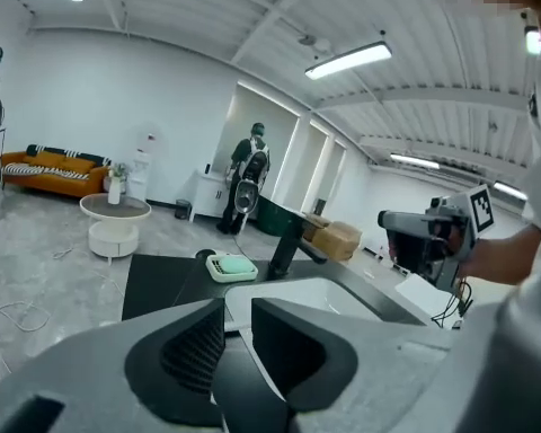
Estimate depth: point (x=326, y=147). Answer in a sentence.
Answer:
It's roughly 4.17 m from the lens.
What depth would a depth sensor at the camera report for point (x=111, y=320)? Tell me briefly.
Answer:
Depth: 0.64 m.
What's the length of the vector from point (x=111, y=320) to point (x=129, y=104)? Tell me briefly.
Answer:
Looks like 2.81 m.
In this picture, how far from the camera is point (x=129, y=104)? Tell me briefly.
Answer:
About 1.71 m from the camera.
how far away is point (x=322, y=241) from the camera in this shot
Tell me briefly.
Answer:
Approximately 3.29 m.
depth of point (x=234, y=210)
Tell me briefly.
Answer:
Roughly 2.49 m.
Quick one: depth of point (x=192, y=103)? Tell me briefly.
Answer:
Looks like 2.21 m.
